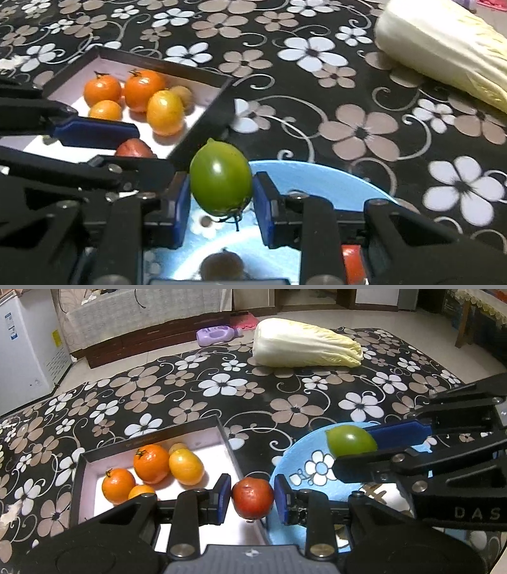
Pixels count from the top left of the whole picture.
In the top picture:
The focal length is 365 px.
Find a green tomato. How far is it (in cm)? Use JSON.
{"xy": [221, 183], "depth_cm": 13.8}
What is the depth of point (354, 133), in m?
0.299
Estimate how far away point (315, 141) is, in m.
0.300
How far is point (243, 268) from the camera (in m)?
0.208
